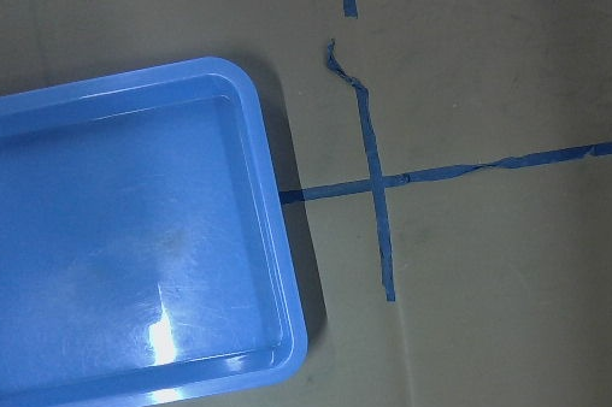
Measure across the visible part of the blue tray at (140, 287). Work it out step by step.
Actual size ~ 26.4 cm
Edge pixels: (90, 80), (147, 405)
Size in pixels = sqrt((147 - 90)**2 + (405 - 80)**2) = 330 px
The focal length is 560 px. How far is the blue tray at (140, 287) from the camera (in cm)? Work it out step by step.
Depth = focal length * actual size / size in pixels = 560 * 26.4 / 330 = 44.8 cm
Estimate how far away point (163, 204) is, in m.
0.468
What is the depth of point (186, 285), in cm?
47.8
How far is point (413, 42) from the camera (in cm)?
44.9
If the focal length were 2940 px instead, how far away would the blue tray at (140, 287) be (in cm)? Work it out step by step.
Depth = focal length * actual size / size in pixels = 2940 * 26.4 / 330 = 235.2 cm
